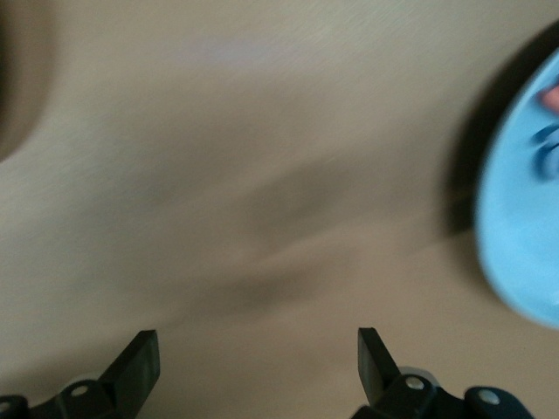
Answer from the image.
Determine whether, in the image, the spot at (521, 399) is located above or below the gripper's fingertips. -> below
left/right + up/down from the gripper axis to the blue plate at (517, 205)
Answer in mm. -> right by 153 millimeters, up by 58 millimeters
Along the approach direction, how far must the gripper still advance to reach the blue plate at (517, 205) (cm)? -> 4.3 centimeters
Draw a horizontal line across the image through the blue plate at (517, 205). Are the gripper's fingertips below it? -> yes
